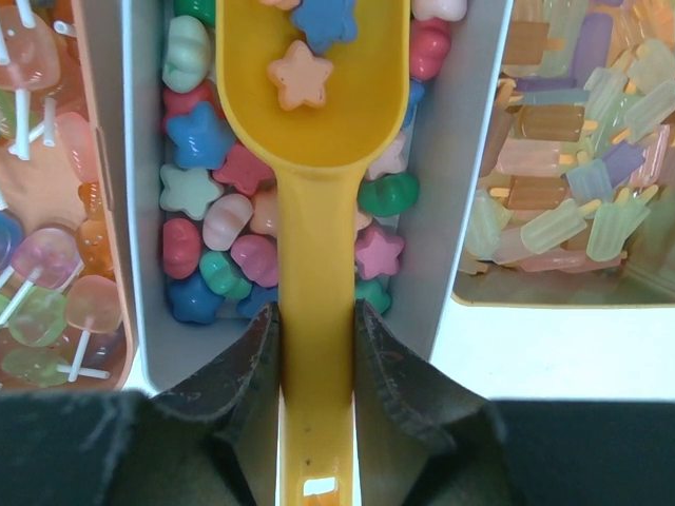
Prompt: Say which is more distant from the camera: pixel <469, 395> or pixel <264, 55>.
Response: Pixel <264, 55>.

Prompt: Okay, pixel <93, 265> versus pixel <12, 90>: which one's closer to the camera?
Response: Pixel <12, 90>.

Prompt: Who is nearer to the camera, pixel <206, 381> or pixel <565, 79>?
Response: Pixel <206, 381>.

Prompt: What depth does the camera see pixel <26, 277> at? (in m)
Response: 0.164m.

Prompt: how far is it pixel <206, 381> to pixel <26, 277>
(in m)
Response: 0.123m.

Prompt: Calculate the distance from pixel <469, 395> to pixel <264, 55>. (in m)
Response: 0.090m.

